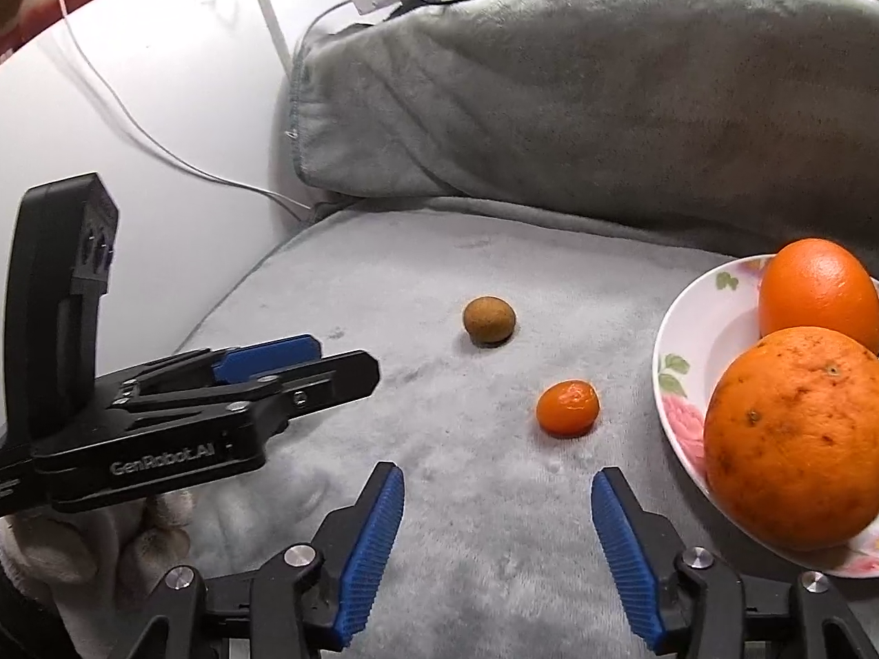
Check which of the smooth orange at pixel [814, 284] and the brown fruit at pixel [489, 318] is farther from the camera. the brown fruit
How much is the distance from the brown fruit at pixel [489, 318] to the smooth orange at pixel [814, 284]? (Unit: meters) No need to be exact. 0.17m
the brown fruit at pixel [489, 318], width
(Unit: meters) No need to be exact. 0.03m
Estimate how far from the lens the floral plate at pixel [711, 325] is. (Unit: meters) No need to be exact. 0.19m
